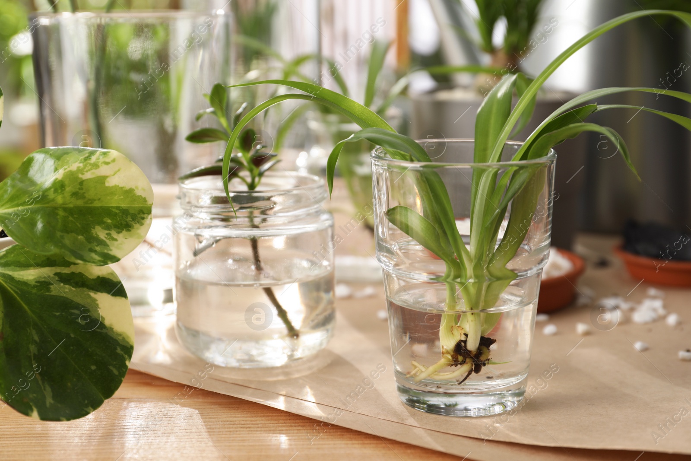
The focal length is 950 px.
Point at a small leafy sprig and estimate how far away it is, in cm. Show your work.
Position in the image: (239, 170)
Edge pixels: (214, 85), (289, 336)
Span in pixels = √((289 − 214)² + (336 − 85)²) = 262 px
Real span ≈ 12.9 cm
Depth = focal length × real span ÷ span in pixels = 950 × 12.9 ÷ 262 = 46.8 cm
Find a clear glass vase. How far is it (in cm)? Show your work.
Position in the image: (134, 110)
Edge pixels: (118, 10), (168, 313)
Span in pixels = √((168 − 118)² + (313 − 10)²) = 307 px
Real span ≈ 17.7 cm
Depth = focal length × real span ÷ span in pixels = 950 × 17.7 ÷ 307 = 54.8 cm
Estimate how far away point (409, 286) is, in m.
0.43
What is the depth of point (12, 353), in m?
0.41
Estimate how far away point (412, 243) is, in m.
0.42
